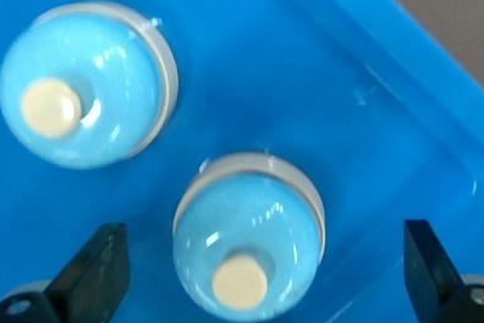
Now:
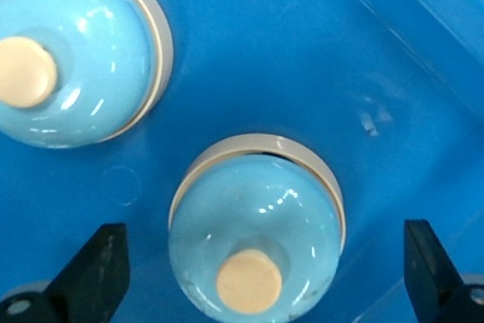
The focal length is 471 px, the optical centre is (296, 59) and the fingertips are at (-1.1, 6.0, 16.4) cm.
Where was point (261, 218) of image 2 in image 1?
[252, 229]
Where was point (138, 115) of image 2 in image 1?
[149, 138]
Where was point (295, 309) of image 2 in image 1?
[279, 306]
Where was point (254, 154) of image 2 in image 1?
[247, 174]
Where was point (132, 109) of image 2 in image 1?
[143, 133]
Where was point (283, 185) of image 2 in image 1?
[271, 201]
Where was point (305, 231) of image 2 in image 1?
[288, 240]
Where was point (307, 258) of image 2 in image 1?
[290, 263]
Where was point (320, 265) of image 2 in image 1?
[302, 269]
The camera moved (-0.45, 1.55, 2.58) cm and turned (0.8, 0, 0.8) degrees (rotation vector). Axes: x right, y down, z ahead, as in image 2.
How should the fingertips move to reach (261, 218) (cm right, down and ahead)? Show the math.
Same point in image 1: (252, 229)
Lens distortion: small
With the camera's turn undone = (252, 229) rotated by (-0.8, 0, -0.8) degrees = (254, 237)
Parallax in y = 237 - 218 = 19 px
Pixels from centre = 237 - 59 = 178 px
Depth = (focal length · move down - pixels from centre · move ahead) / parallax = (471 · 1.55 - 178 · 2.58) / 19 = (730.05 - 459.24) / 19 = 270.81 / 19 = 14.3 cm
Right of the camera = (x - centre x) · depth / focal length = (261 - 296) · 14.3 / 471 = -1.1 cm
Down from the camera = (y - centre y) · depth / focal length = (218 - 59) · 14.3 / 471 = 4.8 cm
From the fingertips = (right, down, depth) - fingertips = (-1.1, 4.8, 14.3) - (-1.1, 6.0, 16.4) = (0.0, -1.2, -2.1) cm
If I closed now, would that point be between the fingertips? maybe
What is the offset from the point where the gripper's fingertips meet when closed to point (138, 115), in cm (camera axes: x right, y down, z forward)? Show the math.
Same point in image 1: (149, 138)
Lens distortion: small
With the camera's turn undone = (149, 138) rotated by (-0.8, 0, -0.8) degrees = (150, 147)
Parallax in y = 147 - 115 = 32 px
Pixels from centre = 147 - 59 = 88 px
Depth = (focal length · move down - pixels from centre · move ahead) / parallax = (471 · 1.55 - 88 · 2.58) / 32 = (730.05 - 227.04) / 32 = 503.01 / 32 = 15.7 cm
Right of the camera = (x - centre x) · depth / focal length = (138 - 296) · 15.7 / 471 = -5.3 cm
Down from the camera = (y - centre y) · depth / focal length = (115 - 59) · 15.7 / 471 = 1.9 cm
From the fingertips = (right, down, depth) - fingertips = (-5.3, 1.9, 15.7) - (-1.1, 6.0, 16.4) = (-4.2, -4.1, -0.7) cm
If I closed now, would that point be between the fingertips? no
